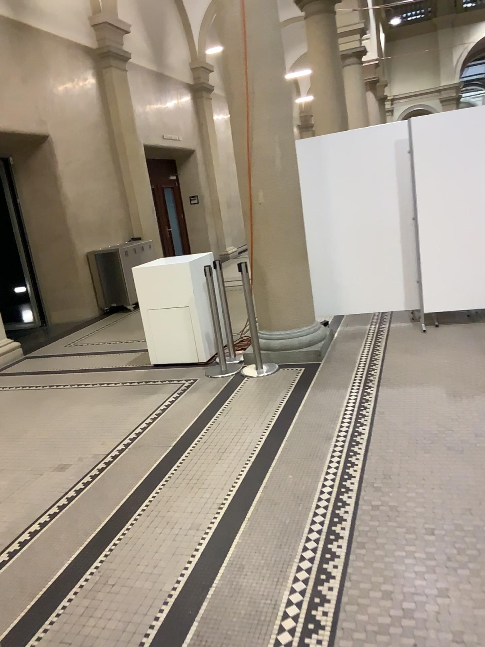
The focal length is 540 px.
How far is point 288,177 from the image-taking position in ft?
15.0

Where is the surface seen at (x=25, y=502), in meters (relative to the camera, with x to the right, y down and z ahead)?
(-1.21, 1.04, 3.01)

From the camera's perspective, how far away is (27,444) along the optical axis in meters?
3.83

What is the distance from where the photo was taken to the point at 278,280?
469cm

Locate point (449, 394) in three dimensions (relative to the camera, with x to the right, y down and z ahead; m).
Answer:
(1.40, 0.52, 3.61)

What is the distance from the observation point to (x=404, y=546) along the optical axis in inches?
87.4

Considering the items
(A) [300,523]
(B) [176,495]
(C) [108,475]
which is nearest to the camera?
(A) [300,523]

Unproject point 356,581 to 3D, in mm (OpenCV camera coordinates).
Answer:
(441, 1016, 2066)

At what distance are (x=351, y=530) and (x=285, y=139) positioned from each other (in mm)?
3273

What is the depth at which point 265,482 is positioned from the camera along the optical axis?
2.86 metres

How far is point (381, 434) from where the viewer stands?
3205 millimetres

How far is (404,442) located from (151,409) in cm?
193

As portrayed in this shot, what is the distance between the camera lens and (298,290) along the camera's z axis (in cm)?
474

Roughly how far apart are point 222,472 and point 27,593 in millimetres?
1136

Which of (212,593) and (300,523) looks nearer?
(212,593)

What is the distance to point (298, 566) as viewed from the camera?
2191 mm

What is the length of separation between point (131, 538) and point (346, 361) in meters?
2.57

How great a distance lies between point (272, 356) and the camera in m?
4.90

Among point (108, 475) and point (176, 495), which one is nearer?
point (176, 495)

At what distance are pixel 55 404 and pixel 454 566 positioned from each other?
3.48m

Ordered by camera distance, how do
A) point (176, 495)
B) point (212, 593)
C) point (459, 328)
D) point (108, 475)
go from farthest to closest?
point (459, 328), point (108, 475), point (176, 495), point (212, 593)

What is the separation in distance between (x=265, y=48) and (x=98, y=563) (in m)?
3.87

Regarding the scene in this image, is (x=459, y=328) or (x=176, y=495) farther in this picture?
(x=459, y=328)
